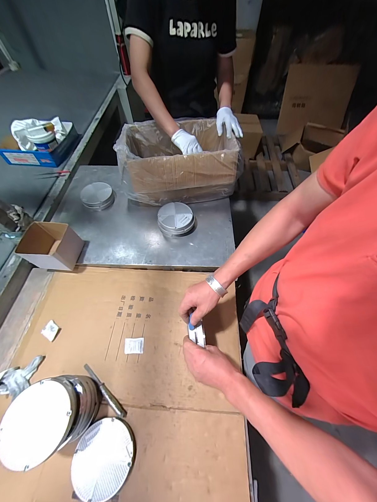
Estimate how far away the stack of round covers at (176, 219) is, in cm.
76.9
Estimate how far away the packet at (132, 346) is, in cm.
58.1
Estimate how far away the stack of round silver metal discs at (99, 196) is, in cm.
84.8
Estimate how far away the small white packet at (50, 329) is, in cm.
60.3
